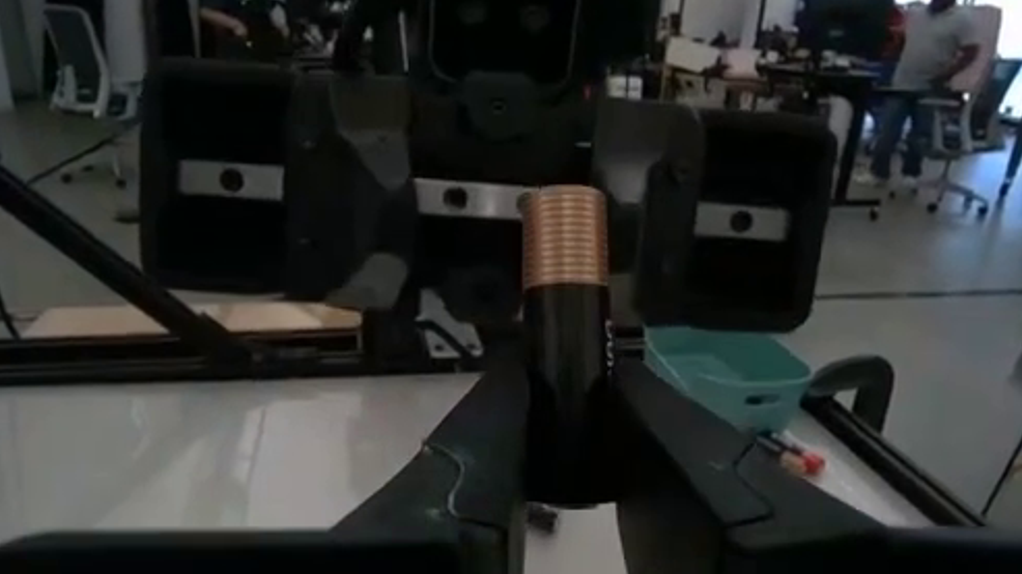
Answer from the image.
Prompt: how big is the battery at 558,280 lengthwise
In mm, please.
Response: 50mm.

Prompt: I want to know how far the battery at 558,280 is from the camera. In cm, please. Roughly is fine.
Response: 11cm.

